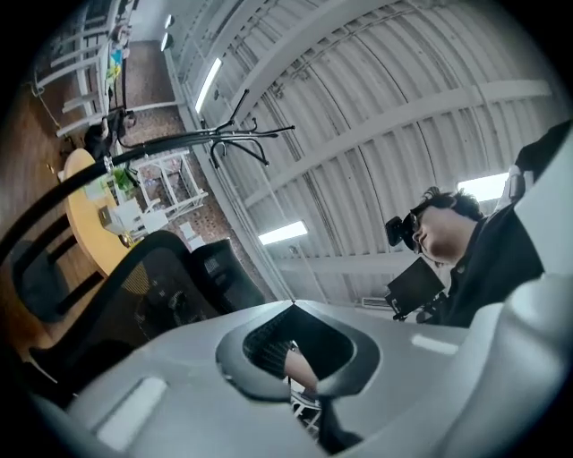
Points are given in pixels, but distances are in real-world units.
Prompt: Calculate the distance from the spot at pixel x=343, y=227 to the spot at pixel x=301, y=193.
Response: The distance is about 0.88 meters.

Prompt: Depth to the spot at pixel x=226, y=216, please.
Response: The camera is 2.85 meters from the spot at pixel x=226, y=216.

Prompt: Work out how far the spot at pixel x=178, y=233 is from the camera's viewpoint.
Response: I'd say 2.14 meters.

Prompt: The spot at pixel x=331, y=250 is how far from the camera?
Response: Around 2.37 meters.

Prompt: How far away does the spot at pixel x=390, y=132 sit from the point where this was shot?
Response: Somewhere near 1.10 meters.

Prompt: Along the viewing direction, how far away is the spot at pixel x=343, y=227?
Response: It's 2.04 meters away.

